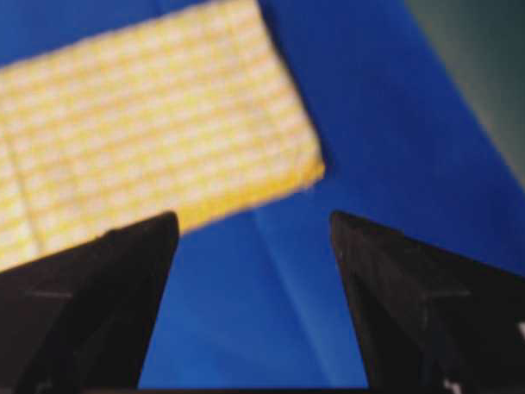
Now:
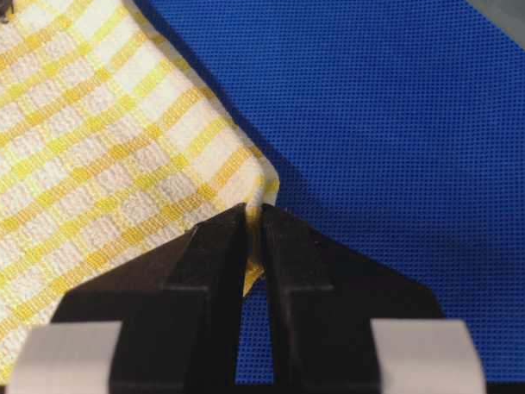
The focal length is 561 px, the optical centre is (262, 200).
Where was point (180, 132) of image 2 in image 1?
[277, 106]
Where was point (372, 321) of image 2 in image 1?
on the gripper
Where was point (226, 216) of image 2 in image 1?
on the gripper
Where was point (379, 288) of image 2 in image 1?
on the gripper
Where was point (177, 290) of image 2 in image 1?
on the gripper
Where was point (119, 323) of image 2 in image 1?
on the gripper
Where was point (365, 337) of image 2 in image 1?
on the gripper
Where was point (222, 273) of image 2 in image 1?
on the gripper
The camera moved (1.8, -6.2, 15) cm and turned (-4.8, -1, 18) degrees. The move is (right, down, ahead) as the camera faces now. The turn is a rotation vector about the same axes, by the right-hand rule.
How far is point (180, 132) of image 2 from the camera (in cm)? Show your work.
Same point in image 1: (277, 106)
Lens distortion: small
Corrected for the turn = (277, 106) rotated by (4.8, 1, -18) degrees = (249, 56)
Parallax in y = 56 - 132 = -76 px
Pixels from centre = 56 - 200 = -144 px
Depth = (focal length * move down - pixels from centre * move ahead) / parallax = (561 * (-6.2) - (-144) * 15) / (-76) = (-3478.2 - (-2160)) / (-76) = -1318.2 / (-76) = 17.3 cm
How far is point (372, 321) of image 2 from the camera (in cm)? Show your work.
Same point in image 1: it moves with the camera, so can't triangulate
Depth ~ 8.0 cm
